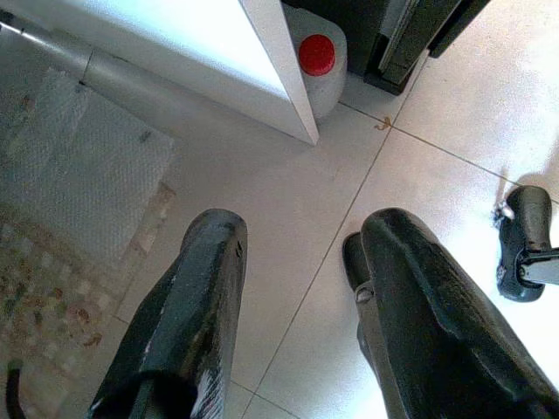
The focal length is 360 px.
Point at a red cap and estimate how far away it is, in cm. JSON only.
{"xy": [317, 57], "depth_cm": 39.8}
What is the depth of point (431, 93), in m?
0.62
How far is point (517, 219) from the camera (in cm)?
59.0
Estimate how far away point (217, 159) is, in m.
0.69
